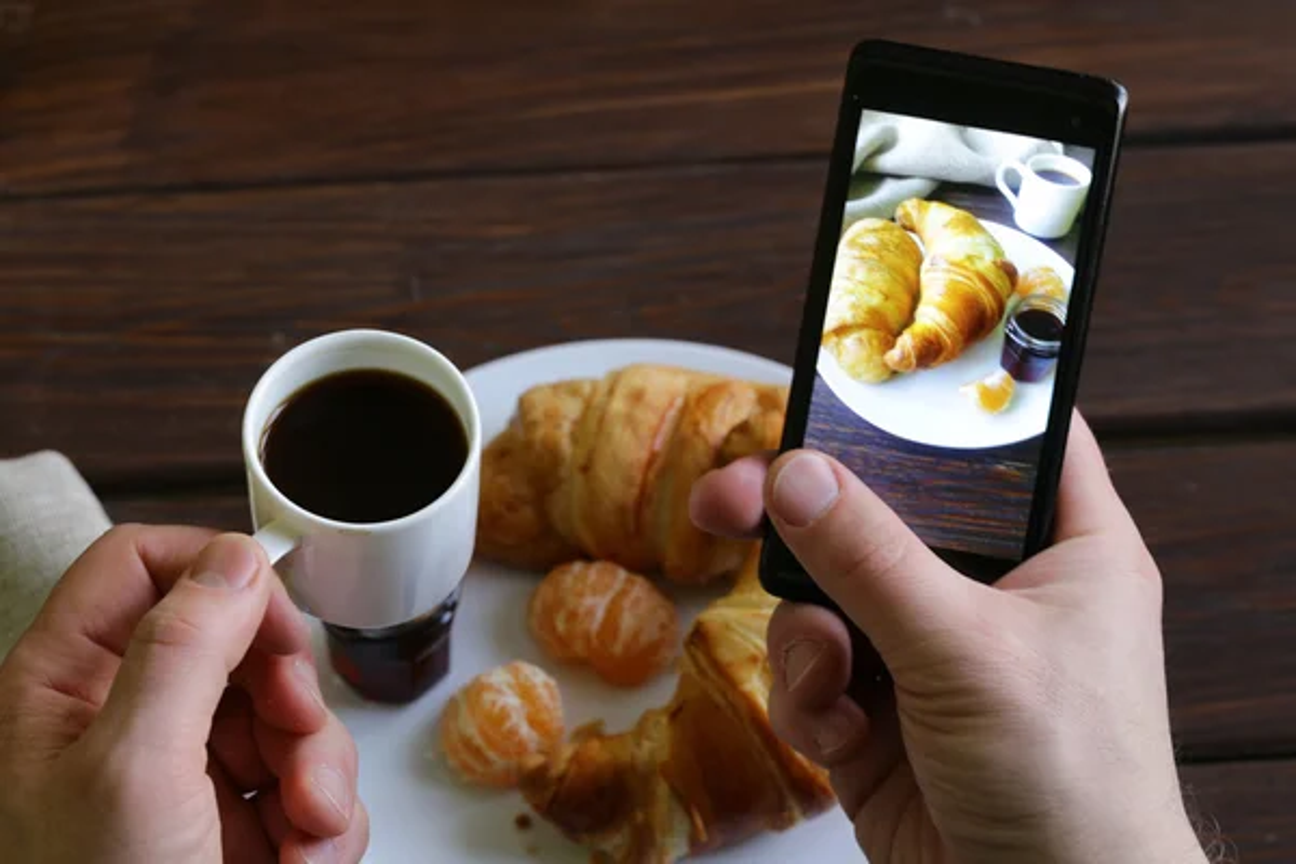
Side to side, the width of the golden croissant pastry at (621, 469) is about 6.2 centimetres.
Side to side, the width of the smartphone is about 6.9 centimetres.
The image puts the golden croissant pastry at (621, 469) at a depth of 62.9 centimetres.
Lengthwise, the smartphone comes in at around 14.2 centimetres.
